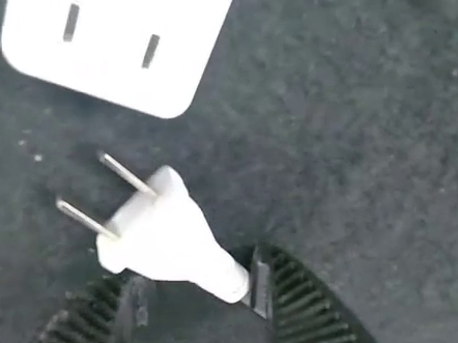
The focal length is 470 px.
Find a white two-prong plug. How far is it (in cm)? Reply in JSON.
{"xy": [166, 233], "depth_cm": 10.1}
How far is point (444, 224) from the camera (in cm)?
12.3
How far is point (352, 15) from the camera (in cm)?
9.1
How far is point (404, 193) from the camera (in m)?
0.116
